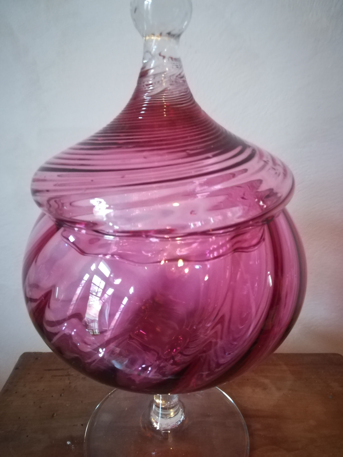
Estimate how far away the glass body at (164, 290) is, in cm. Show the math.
Endpoints: (22, 290), (306, 283)
Physical size ~ 19.7 cm
Size in the image = sqrt((306 - 22)**2 + (290 - 283)**2) = 284 px
Focal length ~ 340 px
Depth = focal length * physical size / size in the image = 340 * 19.7 / 284 = 23.6 cm
